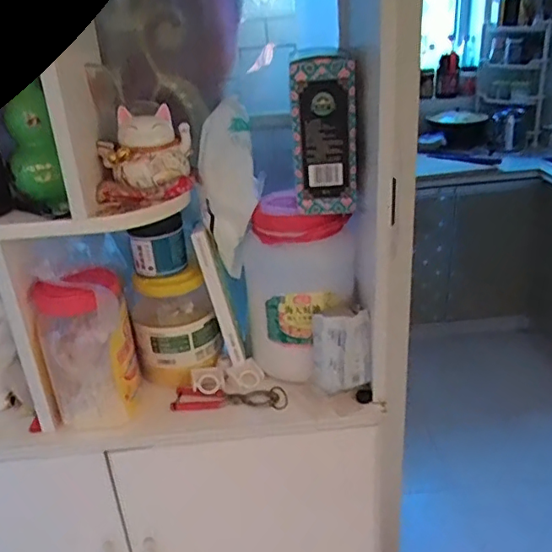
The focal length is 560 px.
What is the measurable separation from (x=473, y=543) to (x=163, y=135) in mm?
1472

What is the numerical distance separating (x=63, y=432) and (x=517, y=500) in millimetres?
1384

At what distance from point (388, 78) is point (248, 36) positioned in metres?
0.290

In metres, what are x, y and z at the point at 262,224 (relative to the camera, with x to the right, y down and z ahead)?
(-0.019, -0.074, 0.812)

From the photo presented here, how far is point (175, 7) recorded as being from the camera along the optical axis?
813 millimetres

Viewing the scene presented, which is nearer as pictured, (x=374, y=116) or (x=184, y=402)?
(x=374, y=116)

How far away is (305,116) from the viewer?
0.718m

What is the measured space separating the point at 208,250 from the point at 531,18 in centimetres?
218.2

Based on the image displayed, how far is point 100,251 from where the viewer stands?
83.9cm

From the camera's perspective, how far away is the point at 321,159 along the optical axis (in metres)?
0.745

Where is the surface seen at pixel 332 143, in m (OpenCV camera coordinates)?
(0.074, -0.174, 0.735)

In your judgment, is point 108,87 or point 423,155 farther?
point 423,155

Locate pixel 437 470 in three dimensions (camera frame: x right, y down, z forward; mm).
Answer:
(508, 612, 1774)

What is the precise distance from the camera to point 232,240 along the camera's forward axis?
0.841 m

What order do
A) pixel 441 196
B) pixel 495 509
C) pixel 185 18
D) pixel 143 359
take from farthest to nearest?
pixel 441 196 → pixel 495 509 → pixel 143 359 → pixel 185 18

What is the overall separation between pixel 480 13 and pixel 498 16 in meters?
0.111

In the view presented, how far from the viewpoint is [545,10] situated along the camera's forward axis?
227.9 centimetres

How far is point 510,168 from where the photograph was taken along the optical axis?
221.2 cm

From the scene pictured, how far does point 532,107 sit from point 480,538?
167.9cm

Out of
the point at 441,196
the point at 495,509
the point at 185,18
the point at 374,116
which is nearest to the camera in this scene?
the point at 374,116

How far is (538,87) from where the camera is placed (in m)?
2.418

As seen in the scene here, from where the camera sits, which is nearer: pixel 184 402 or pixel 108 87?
pixel 108 87

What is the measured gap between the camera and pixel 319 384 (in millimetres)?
855
